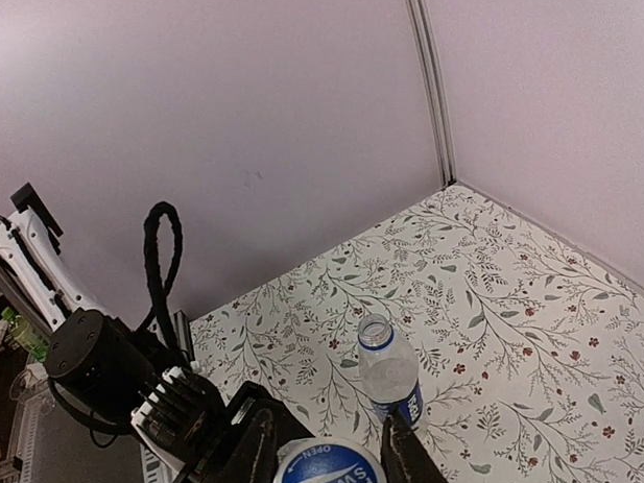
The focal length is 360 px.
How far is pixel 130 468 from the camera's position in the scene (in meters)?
0.454

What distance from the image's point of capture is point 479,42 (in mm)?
552

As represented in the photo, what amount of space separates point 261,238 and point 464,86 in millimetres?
545

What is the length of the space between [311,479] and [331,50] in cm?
70.3

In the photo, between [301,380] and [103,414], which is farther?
[301,380]

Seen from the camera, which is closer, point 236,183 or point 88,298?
point 88,298

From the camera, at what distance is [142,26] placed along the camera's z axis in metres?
0.476

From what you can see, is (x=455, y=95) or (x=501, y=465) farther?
(x=455, y=95)

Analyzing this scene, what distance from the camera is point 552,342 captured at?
1.419ft

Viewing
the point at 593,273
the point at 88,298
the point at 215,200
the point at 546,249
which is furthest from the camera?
the point at 215,200

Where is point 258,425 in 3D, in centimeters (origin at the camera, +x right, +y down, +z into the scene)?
(-1.6, 4.7, 8.2)

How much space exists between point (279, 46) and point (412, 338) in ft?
1.842

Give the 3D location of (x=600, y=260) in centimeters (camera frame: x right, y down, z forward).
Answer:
(49.9, 3.3, 50.1)

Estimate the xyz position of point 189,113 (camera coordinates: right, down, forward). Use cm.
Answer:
(-24.0, -23.2, 58.5)

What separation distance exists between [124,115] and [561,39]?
2.396 feet

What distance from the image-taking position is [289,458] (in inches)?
3.20

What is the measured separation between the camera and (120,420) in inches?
7.42

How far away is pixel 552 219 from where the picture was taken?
0.599 m

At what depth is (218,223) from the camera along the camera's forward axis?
705 millimetres

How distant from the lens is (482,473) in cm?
33.4

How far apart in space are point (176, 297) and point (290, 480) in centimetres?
73.8

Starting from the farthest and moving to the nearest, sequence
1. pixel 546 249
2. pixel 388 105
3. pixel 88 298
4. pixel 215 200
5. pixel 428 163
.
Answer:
pixel 428 163 > pixel 388 105 > pixel 215 200 > pixel 546 249 > pixel 88 298

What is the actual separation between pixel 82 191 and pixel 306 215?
469mm
